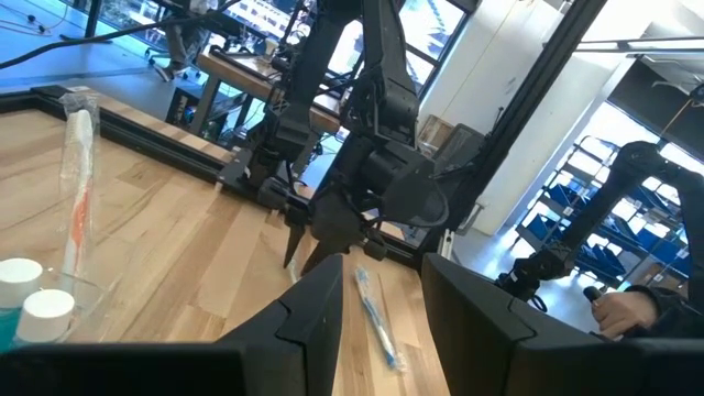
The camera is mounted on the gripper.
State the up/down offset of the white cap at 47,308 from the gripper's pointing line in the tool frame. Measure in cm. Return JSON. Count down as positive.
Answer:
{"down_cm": 6.9}
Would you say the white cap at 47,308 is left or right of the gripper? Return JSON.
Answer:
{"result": "left"}
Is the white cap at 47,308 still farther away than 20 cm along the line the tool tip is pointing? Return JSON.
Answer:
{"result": false}
